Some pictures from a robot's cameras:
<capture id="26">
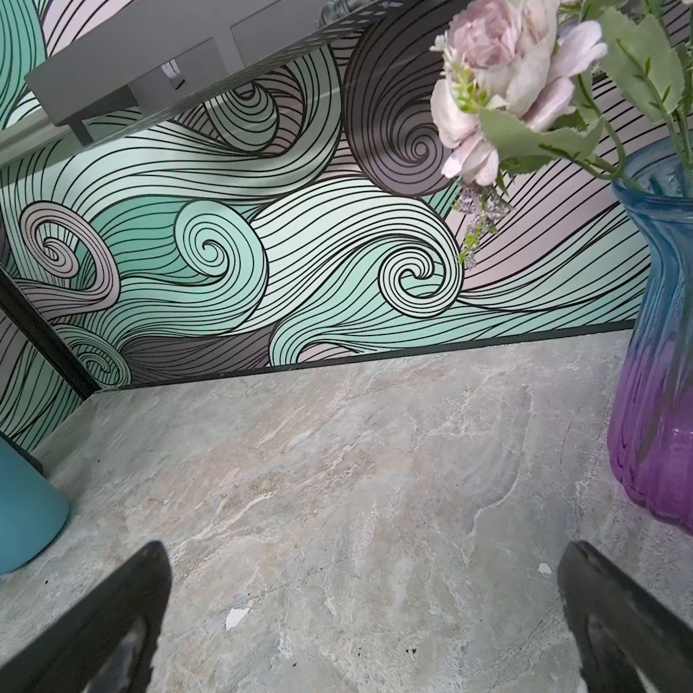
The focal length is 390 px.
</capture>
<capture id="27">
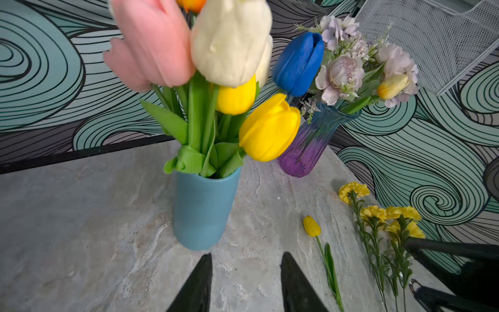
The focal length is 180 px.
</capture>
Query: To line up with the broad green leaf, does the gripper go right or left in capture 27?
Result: left
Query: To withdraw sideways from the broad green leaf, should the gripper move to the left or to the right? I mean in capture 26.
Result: left
